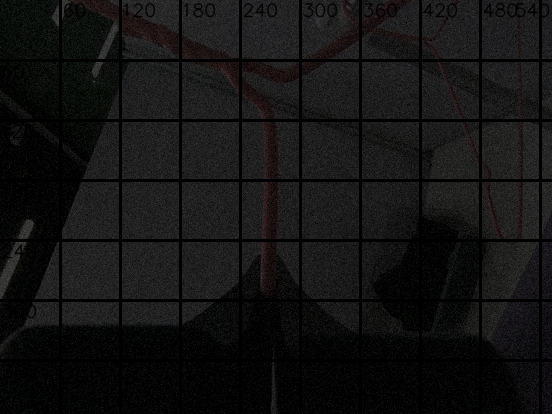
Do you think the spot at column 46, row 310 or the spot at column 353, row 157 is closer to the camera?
The spot at column 46, row 310, I think.
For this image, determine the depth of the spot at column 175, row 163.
I'd say 933 mm.
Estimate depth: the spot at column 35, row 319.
About 822 mm.
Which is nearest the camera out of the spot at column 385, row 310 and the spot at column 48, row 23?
It's the spot at column 385, row 310.
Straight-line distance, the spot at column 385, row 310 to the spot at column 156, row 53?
My estimate is 959 mm.
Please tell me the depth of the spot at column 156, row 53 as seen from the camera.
936 mm from the camera.
